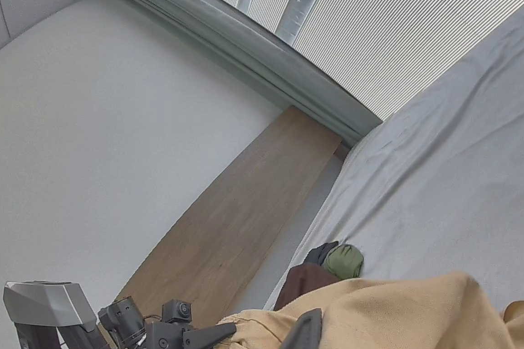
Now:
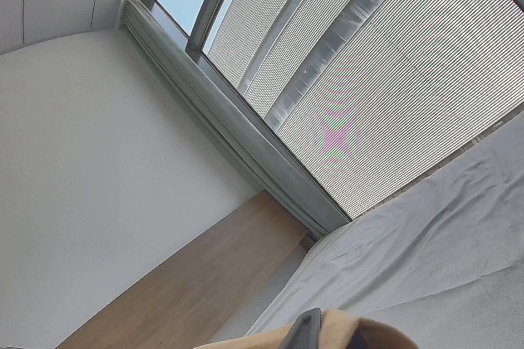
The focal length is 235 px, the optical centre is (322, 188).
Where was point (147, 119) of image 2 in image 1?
[156, 62]
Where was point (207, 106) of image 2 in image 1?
[216, 33]
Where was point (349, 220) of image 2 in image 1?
[382, 121]
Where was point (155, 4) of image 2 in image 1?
out of view
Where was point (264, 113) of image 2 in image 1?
[273, 32]
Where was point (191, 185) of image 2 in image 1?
[217, 113]
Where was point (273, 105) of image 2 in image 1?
[285, 16]
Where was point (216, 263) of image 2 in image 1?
[259, 179]
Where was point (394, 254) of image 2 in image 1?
[446, 118]
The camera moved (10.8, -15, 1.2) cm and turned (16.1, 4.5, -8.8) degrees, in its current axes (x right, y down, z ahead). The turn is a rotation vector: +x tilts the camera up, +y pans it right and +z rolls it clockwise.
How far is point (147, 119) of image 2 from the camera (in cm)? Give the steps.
Same point in image 1: (156, 62)
Lens distortion: too large to triangulate
Depth by eye ≈ 125.8 cm
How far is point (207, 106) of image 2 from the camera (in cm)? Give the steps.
Same point in image 1: (216, 33)
Lens distortion: too large to triangulate
Depth by eye ≈ 132.4 cm
